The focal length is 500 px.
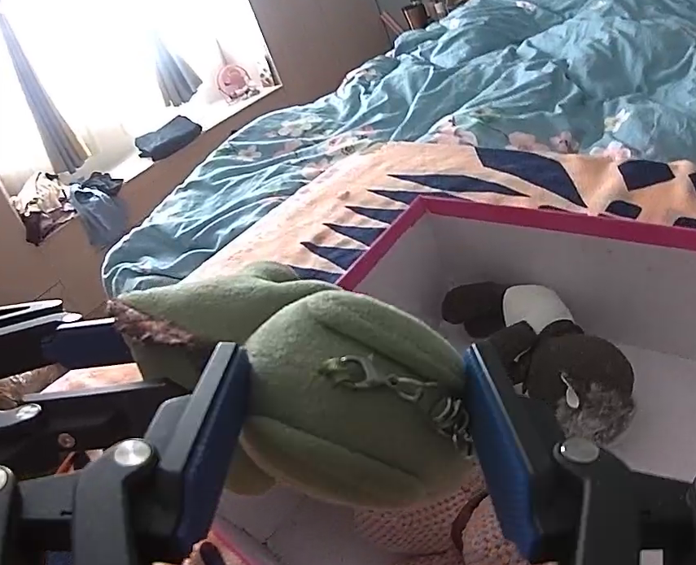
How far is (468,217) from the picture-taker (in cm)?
31.5

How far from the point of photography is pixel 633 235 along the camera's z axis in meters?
0.238

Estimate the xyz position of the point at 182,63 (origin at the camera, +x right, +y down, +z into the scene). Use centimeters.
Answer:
(-88.1, -114.1, 235.9)

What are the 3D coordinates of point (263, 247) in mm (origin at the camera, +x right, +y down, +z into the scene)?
(-102, -41, 596)

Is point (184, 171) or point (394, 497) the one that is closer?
point (394, 497)

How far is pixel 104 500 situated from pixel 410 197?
1.725ft

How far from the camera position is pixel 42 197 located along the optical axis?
1.905 m

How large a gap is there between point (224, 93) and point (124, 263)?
1.779m

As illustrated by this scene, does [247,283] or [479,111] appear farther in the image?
[479,111]

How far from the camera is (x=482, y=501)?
21.7cm

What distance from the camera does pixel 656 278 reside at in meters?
0.243

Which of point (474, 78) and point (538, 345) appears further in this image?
point (474, 78)

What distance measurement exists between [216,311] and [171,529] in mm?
85

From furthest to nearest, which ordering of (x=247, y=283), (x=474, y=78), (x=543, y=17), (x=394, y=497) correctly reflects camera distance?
(x=543, y=17) > (x=474, y=78) > (x=247, y=283) > (x=394, y=497)

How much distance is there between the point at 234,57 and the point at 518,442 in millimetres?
2881

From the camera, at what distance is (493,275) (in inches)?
12.97

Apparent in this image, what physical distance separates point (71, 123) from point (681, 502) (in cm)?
259.2

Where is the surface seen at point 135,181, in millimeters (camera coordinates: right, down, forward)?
(-977, -446, 2120)

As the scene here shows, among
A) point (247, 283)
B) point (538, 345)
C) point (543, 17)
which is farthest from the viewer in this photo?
point (543, 17)

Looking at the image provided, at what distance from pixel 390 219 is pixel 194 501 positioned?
481mm

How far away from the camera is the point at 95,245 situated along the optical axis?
2029mm

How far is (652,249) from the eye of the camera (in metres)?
0.234

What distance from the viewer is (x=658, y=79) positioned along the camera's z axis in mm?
772
